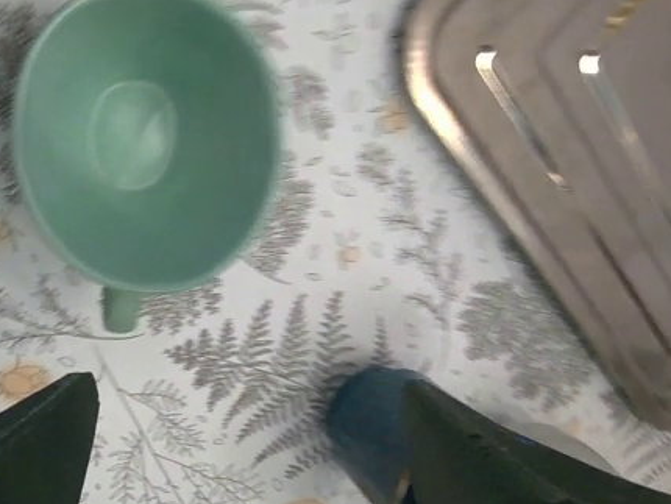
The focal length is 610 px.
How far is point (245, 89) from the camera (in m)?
0.205
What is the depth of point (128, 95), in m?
0.240
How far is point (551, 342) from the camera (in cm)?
36.1
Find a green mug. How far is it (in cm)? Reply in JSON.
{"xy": [147, 131], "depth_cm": 24.9}
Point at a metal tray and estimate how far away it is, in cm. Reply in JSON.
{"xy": [592, 91], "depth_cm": 31.1}
